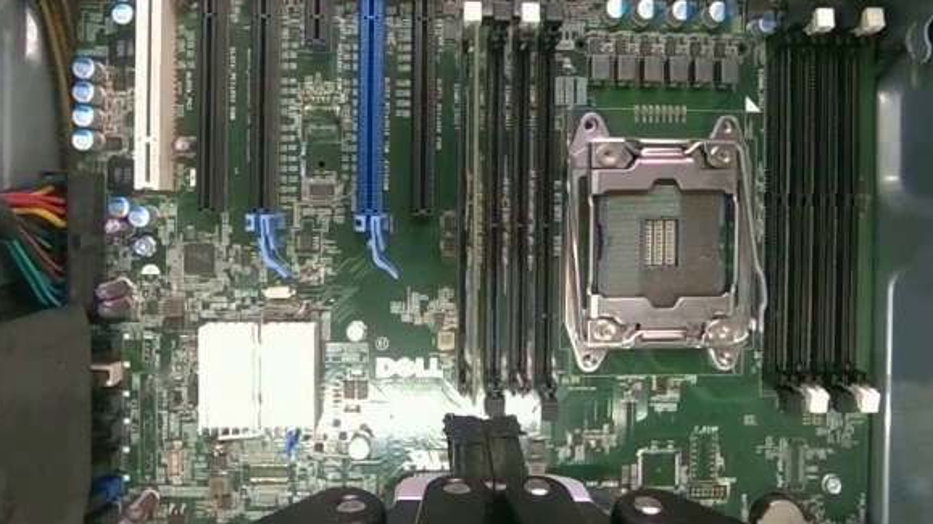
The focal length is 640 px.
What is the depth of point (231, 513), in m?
0.25
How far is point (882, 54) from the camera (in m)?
0.26
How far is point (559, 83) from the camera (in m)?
0.26
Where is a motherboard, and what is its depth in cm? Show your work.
Pixel: (495, 144)
Endpoints: (107, 228), (871, 205)
Size in the image = √((871 - 107)² + (228 - 205)²) = 764 px
Real size ≈ 30.8 cm
Distance = focal length × real size / size in the image = 640 × 30.8 / 764 = 25.8 cm
